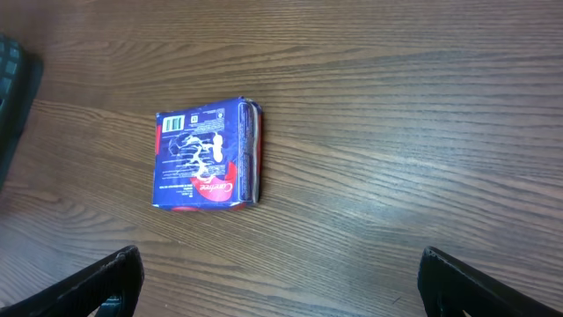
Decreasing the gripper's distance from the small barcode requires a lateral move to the left.
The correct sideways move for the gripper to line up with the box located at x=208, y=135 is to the left.
